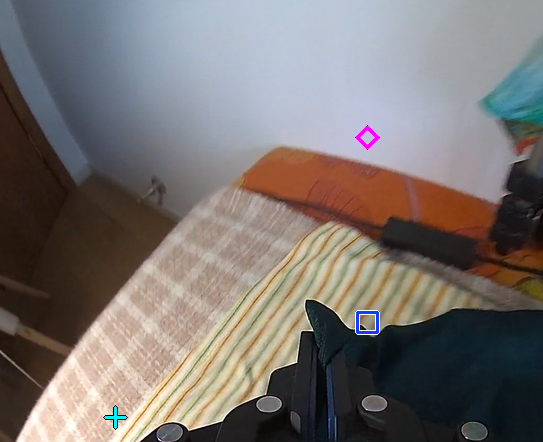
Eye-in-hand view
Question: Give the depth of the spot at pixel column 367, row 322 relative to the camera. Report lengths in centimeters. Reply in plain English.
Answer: Somewhere near 15.9 centimeters.

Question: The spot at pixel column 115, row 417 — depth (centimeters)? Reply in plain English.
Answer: Close to 18.0 centimeters.

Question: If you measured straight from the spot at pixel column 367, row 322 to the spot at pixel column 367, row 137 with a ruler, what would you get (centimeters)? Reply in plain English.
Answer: 17.0 centimeters

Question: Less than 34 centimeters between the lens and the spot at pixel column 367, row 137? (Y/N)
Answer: Y.

